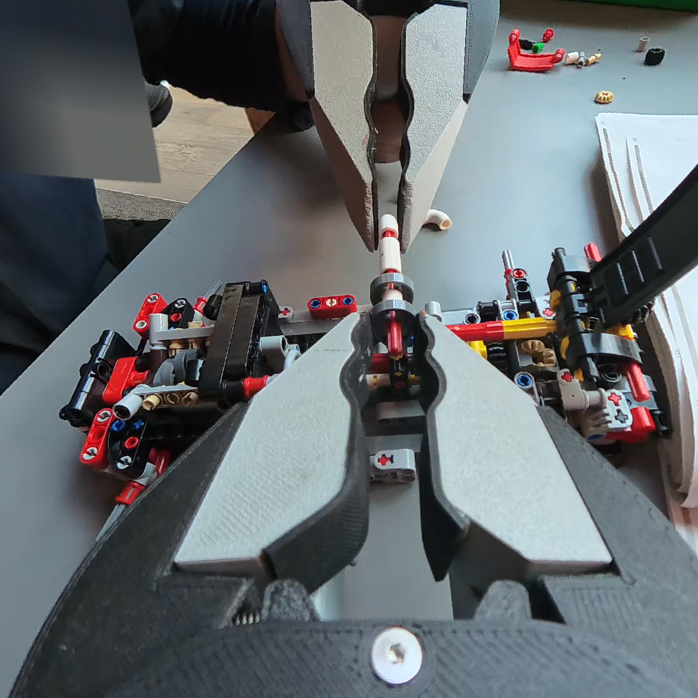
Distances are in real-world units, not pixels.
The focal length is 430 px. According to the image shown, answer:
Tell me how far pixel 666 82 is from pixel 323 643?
0.426 m

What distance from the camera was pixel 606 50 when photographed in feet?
1.135

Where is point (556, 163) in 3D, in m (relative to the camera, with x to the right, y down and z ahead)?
(0.140, -0.122, 0.272)

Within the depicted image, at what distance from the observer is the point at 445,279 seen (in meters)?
0.230

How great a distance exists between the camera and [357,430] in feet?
0.288

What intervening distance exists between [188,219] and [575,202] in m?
0.251

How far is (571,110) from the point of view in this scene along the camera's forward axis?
304 mm

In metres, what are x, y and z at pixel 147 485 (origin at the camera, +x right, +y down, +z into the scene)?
(-0.076, 0.053, 0.173)

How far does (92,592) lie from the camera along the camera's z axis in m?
0.063

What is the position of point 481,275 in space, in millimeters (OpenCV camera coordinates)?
(75, -40, 227)

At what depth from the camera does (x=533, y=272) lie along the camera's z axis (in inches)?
8.72

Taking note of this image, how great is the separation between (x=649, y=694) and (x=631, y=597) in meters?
0.014

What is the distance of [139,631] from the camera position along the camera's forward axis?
0.058 meters

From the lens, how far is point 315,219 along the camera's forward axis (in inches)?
11.11

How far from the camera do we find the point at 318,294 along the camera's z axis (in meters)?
0.242
